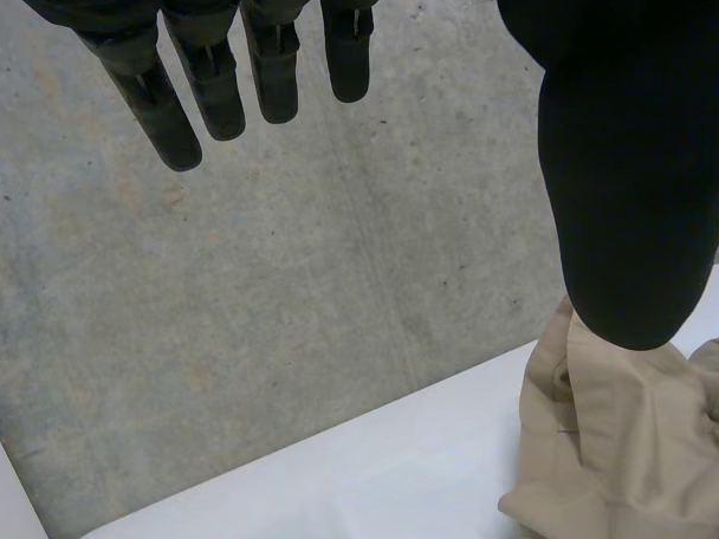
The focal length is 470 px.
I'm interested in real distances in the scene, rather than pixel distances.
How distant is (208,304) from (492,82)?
0.563 meters

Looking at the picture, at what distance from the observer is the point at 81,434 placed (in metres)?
0.646

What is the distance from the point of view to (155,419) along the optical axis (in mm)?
668

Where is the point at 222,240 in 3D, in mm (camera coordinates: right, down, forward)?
(-196, -42, 667)

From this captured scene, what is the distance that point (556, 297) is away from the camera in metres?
0.814

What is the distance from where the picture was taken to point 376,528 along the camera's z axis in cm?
51.5

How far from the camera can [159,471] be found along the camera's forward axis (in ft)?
2.220

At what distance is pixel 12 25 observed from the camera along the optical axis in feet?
1.894

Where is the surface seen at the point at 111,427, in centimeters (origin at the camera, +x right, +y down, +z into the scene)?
(-35.2, 22.4, 65.5)

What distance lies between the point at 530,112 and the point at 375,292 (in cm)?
39.5

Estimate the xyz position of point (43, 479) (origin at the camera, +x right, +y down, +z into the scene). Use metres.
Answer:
(-0.439, 0.291, 0.640)

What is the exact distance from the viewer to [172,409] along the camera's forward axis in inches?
26.48

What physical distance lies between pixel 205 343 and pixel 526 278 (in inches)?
21.03

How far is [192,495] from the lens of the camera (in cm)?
66.7

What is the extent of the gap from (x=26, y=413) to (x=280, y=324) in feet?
1.182

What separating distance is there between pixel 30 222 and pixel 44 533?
42.5 cm

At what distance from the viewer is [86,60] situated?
0.600 meters

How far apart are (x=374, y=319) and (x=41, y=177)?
19.66 inches
